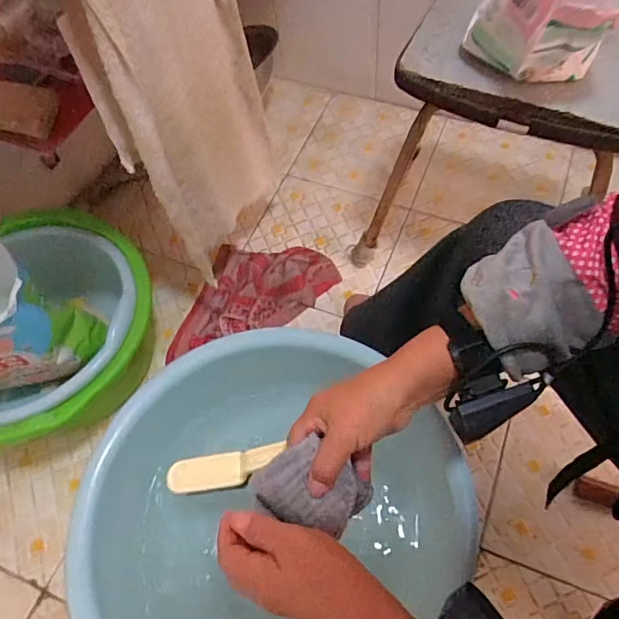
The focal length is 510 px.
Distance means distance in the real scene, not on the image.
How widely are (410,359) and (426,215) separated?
729mm

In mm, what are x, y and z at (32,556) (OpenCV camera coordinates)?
(-422, 379, 802)

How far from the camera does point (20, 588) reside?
791 millimetres

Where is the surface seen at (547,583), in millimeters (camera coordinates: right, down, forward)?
(346, 398, 721)

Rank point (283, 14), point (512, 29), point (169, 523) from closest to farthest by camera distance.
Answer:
point (512, 29), point (169, 523), point (283, 14)

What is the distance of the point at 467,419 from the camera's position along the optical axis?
0.403 meters

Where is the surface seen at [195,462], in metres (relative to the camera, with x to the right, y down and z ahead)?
(-0.120, 0.163, 0.548)

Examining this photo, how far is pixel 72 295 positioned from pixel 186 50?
0.509 metres

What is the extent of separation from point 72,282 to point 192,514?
0.506 m

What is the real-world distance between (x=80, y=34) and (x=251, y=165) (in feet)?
1.153

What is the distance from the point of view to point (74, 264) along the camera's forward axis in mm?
926

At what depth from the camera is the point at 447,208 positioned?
108.8cm

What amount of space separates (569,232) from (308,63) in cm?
104.6

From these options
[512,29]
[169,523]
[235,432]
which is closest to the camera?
[512,29]

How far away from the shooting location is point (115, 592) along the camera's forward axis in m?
0.544

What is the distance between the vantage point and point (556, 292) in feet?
1.253

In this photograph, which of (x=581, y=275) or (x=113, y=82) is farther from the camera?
(x=113, y=82)

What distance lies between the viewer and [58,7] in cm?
47.0

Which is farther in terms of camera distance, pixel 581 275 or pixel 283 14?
pixel 283 14

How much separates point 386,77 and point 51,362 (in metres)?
0.998

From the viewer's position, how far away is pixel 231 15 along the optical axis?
714 mm

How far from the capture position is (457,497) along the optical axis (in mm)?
549

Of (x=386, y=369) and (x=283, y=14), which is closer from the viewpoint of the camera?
(x=386, y=369)
